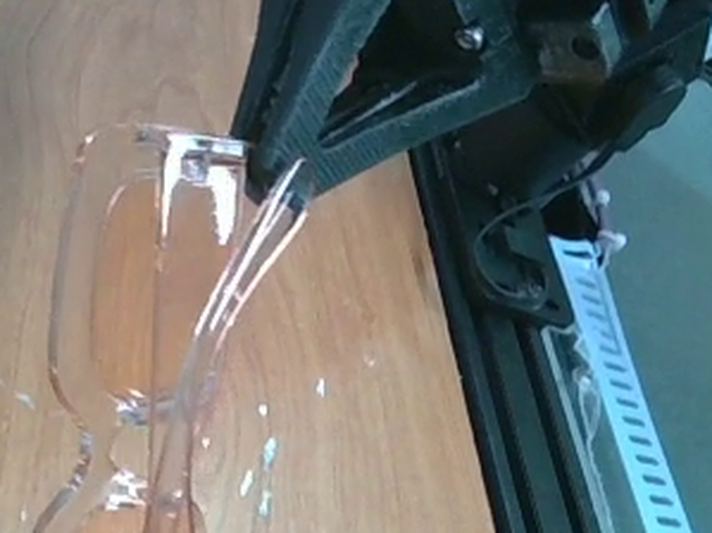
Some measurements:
Which is further off, the surface at x=291, y=177 or the surface at x=517, y=370?
surface at x=517, y=370
Please report the distance between the lens and the surface at x=384, y=317. [centimetres] Just the number.
41.7
what is distance of the surface at x=541, y=281 to the camera
[centimetres] Just the number.
48.4
What distance separates the surface at x=417, y=15 from the surface at x=5, y=493 in centimetres? Just the number.
17.6
